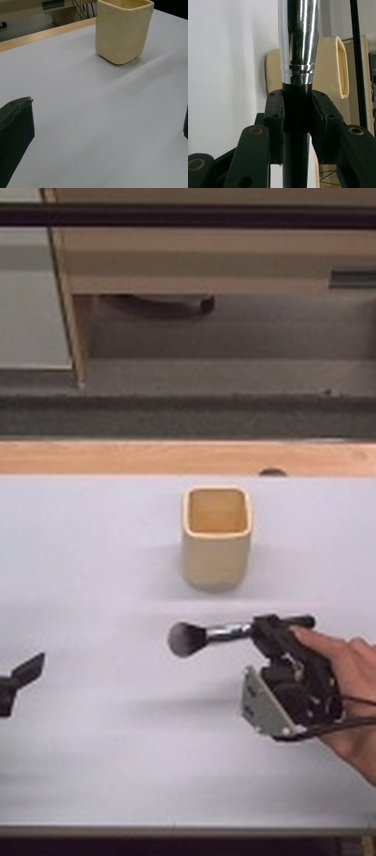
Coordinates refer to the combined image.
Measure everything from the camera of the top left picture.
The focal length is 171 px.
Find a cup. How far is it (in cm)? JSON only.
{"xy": [123, 29], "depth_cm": 28.8}
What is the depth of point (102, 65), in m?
0.348
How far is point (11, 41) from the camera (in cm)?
46.1
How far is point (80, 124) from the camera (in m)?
0.239
